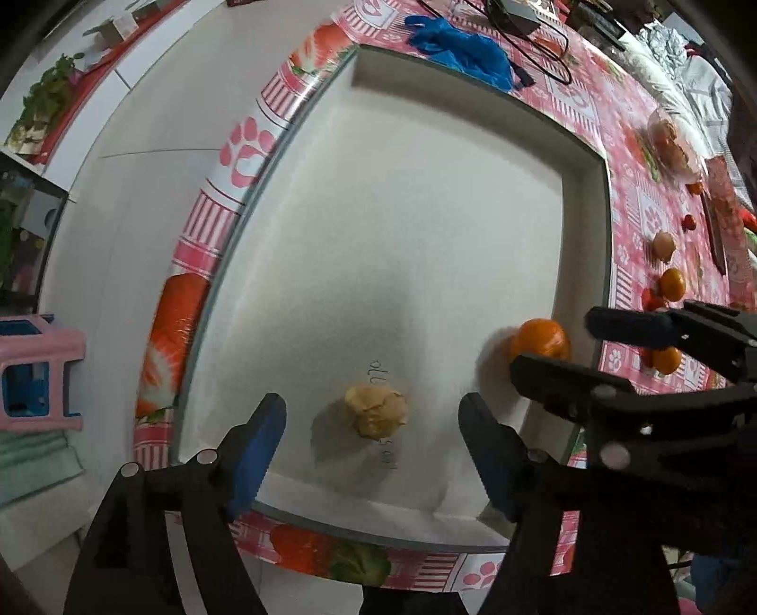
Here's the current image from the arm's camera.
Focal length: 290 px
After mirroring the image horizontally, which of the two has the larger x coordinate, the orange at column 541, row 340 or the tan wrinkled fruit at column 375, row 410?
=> the tan wrinkled fruit
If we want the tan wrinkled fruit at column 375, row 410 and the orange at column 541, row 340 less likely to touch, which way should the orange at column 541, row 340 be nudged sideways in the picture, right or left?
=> right
